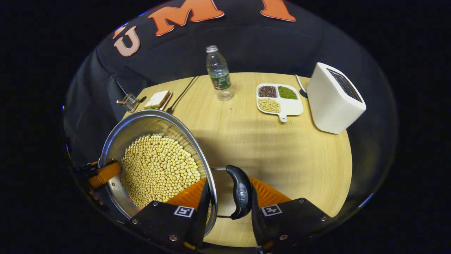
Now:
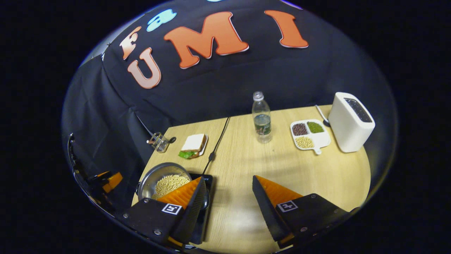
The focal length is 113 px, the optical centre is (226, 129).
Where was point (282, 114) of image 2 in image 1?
[254, 76]
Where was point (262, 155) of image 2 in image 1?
[217, 113]
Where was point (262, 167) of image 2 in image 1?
[214, 124]
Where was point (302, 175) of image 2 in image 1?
[258, 140]
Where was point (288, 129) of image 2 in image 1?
[253, 90]
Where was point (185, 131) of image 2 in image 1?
[155, 90]
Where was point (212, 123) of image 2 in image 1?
[180, 82]
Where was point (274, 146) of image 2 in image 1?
[233, 105]
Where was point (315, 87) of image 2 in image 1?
[298, 56]
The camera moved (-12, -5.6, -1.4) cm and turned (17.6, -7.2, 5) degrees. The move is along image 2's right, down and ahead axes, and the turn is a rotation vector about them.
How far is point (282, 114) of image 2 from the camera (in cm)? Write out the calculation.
Same point in image 1: (254, 76)
Lens distortion: too large to triangulate
Depth by eye ≈ 55.3 cm
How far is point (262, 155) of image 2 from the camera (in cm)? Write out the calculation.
Same point in image 1: (217, 113)
Lens distortion: too large to triangulate
Depth by eye ≈ 40.8 cm
